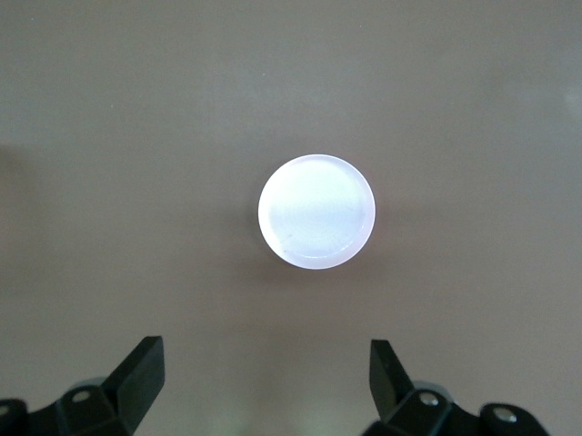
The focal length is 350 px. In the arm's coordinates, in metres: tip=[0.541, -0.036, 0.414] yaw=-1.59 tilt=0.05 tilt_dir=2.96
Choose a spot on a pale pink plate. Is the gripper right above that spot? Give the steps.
Pale pink plate: at (316, 212)
Going straight down, the gripper lands at: (286, 213)
Gap right in the picture ~ 0.050 m
Gap up in the picture ~ 0.002 m
Picture right, in the arm's axes = (cos(yaw), sin(yaw)) = (cos(-1.59), sin(-1.59)) = (-0.019, -1.000)
Picture up, in the arm's axes = (-sin(yaw), cos(yaw)) = (1.000, -0.019)
Move = gap right * picture right + gap up * picture up = 0.050 * (-0.019, -1.000) + 0.002 * (1.000, -0.019) = (0.001, -0.050) m
Goal = tip + move = (0.541, -0.036) + (0.001, -0.050) = (0.542, -0.086) m
Distance to move = sqrt(0.001**2 + (-0.050)**2) = 0.050 m
Lined up (within 0.02 m)? 0.050 >= 0.02, so no
